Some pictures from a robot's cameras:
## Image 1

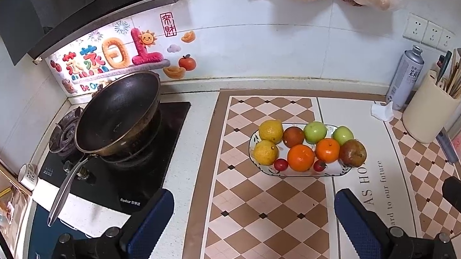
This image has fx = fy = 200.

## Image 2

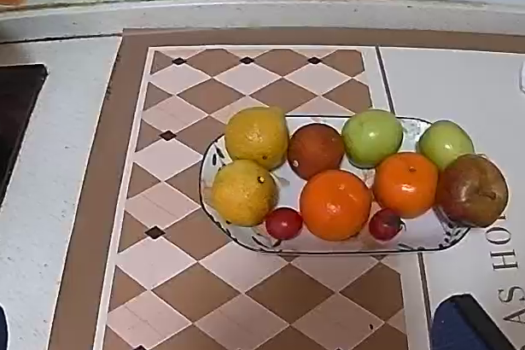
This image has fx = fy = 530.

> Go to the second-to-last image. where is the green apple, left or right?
right
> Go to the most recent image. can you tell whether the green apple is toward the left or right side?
right
